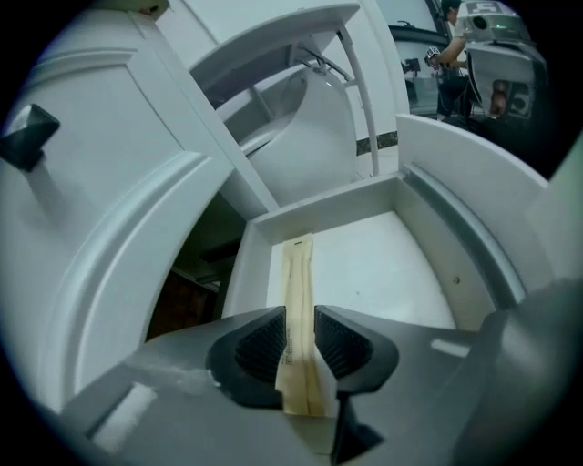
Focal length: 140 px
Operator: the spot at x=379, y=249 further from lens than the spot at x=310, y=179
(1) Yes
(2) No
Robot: 2
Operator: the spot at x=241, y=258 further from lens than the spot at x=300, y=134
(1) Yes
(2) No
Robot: 2
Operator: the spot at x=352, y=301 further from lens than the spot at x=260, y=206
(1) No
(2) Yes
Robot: 1
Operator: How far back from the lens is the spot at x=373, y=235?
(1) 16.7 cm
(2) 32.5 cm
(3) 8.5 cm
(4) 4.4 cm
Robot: 1
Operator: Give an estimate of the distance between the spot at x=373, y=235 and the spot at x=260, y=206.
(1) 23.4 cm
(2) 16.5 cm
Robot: 2
